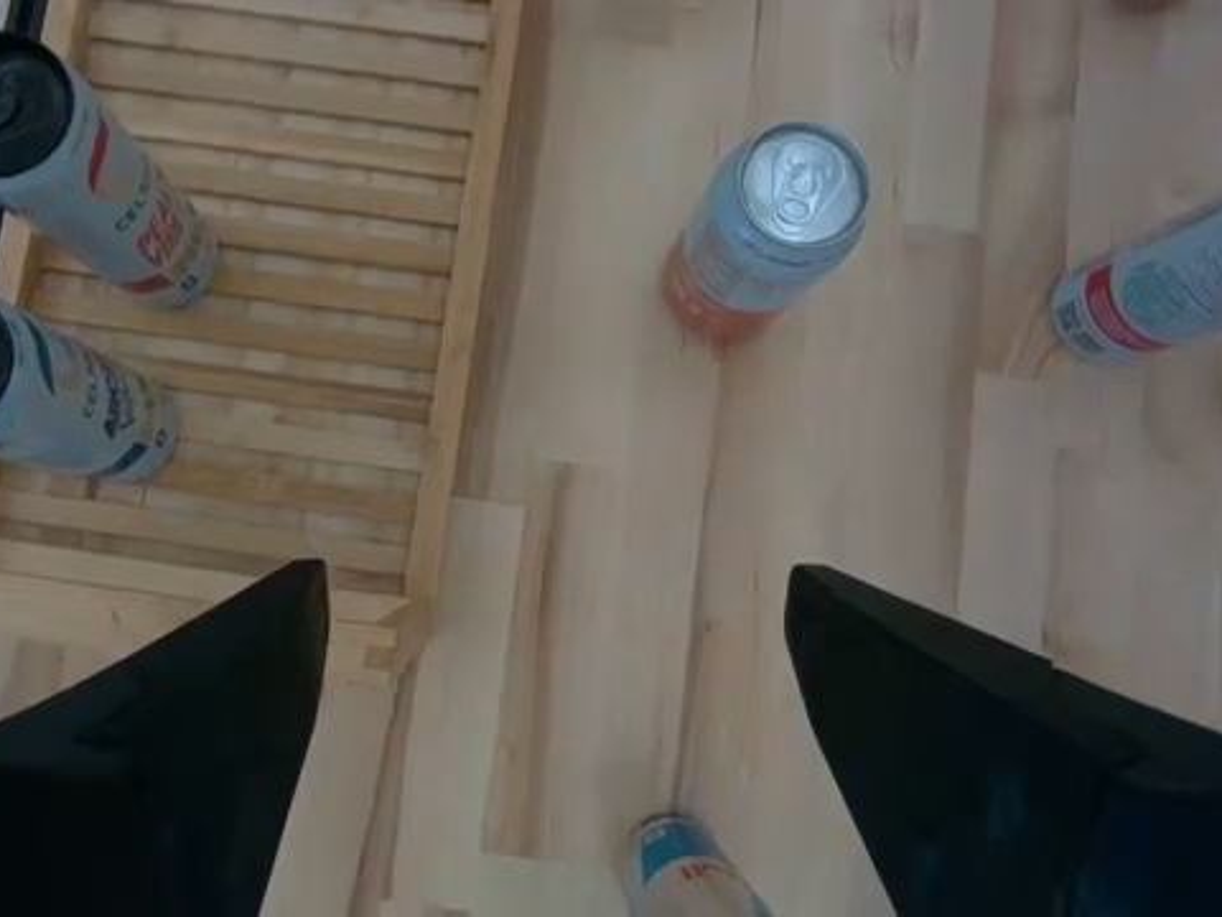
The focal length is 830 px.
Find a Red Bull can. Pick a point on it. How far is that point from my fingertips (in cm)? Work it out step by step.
Where the fingertips would meet: pixel (581, 610), depth ≈ 11.0 cm
Red Bull can: pixel (780, 220), depth ≈ 32.5 cm
Ahead = object depth - fingertip depth = 32.5 - 11.0 = 21.5 cm
Right of the fingertips ≈ 9.9 cm
Down from the fingertips ≈ -11.6 cm
Distance = √(ahead² + right² + down²) = √(21.5² + 9.9² + (-11.6)²) = 26.4 cm
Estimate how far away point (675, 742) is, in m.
0.420
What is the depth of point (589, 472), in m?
0.435
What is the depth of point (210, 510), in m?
0.429
